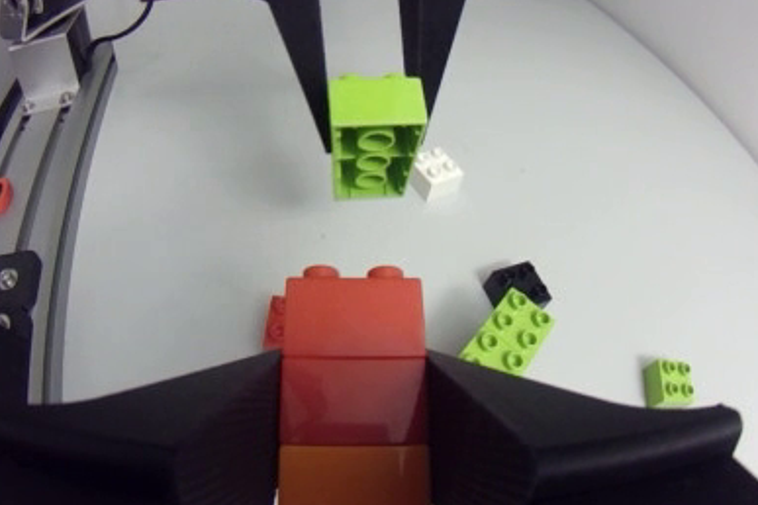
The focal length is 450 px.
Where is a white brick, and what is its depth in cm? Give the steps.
Location: (435, 175)
Edges: (416, 192), (452, 156)
Span in pixels = sqrt((452 - 416)**2 + (192 - 156)**2) = 51 px
Physical span ~ 3.9 cm
Depth = focal length * physical span / span in pixels = 450 * 3.9 / 51 = 34.4 cm
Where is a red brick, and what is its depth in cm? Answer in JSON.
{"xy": [351, 335], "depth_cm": 10.0}
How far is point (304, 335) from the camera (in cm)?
10.0
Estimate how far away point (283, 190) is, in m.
0.316
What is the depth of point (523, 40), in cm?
55.6
